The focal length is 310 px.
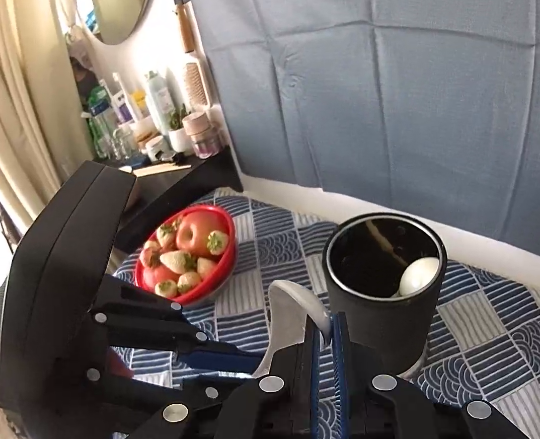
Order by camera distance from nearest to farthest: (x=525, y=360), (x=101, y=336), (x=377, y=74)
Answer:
(x=101, y=336)
(x=525, y=360)
(x=377, y=74)

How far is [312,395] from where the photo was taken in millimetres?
73

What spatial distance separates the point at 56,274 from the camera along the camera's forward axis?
65 millimetres

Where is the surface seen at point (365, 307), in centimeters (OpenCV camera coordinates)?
(7.0, 6.5, 21.4)

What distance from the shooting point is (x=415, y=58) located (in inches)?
12.67

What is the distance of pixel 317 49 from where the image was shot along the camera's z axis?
0.41 m

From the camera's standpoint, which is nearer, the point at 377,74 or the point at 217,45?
the point at 377,74

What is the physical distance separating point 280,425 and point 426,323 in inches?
8.95

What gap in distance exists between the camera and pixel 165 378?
0.37 meters

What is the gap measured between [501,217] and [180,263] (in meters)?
0.46

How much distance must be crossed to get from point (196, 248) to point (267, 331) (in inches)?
5.84

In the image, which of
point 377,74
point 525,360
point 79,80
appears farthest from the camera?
point 79,80

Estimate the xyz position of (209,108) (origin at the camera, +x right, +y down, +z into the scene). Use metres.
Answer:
(-0.144, -0.253, 0.675)

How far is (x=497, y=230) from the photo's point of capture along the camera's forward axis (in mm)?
375

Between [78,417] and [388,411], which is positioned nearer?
[388,411]

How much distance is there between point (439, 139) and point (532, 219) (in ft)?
0.60

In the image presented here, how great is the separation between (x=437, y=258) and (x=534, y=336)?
22.4 centimetres

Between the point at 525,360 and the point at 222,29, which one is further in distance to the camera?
the point at 222,29

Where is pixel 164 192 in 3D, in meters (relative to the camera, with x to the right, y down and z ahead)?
(-0.223, -0.060, 0.629)

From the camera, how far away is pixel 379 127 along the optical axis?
426 millimetres

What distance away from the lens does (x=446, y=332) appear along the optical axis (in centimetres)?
31.7

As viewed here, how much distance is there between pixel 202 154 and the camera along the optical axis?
0.70 metres

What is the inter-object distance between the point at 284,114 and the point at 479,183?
1.143 feet
